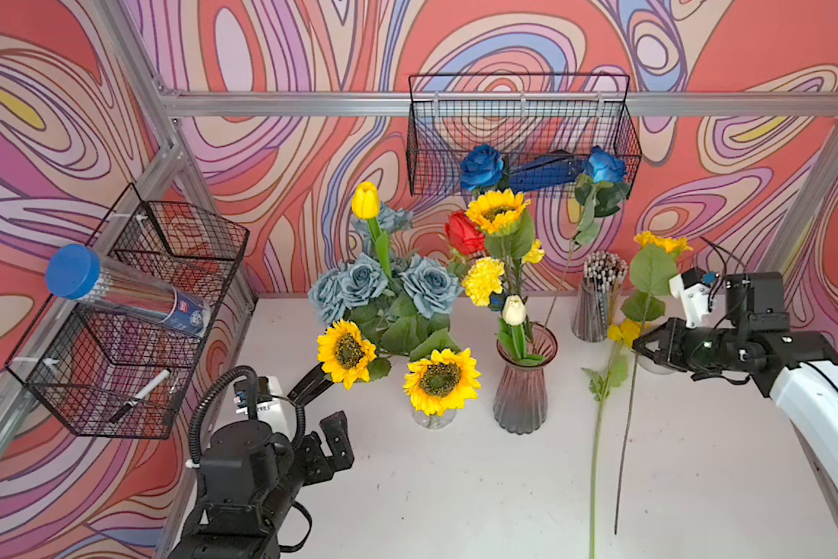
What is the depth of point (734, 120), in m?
0.959
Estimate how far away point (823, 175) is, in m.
1.011
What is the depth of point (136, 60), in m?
0.829
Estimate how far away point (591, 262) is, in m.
1.025
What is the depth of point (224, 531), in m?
0.512
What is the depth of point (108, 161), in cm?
80.6
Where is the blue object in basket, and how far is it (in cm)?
(555, 169), 90.8 cm
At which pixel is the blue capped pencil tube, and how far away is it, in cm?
(75, 270), 64.0 cm
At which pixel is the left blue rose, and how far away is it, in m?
(481, 166), 0.755 m
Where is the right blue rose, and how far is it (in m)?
(602, 188), 0.776 m
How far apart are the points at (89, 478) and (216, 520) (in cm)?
40.4
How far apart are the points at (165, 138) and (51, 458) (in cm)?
56.3
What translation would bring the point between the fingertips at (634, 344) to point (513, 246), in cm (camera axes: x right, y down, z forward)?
-19.2, -14.2, -6.1
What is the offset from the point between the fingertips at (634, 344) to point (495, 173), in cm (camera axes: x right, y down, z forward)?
-21.8, -24.4, -6.8
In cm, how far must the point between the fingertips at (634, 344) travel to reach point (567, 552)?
35.3
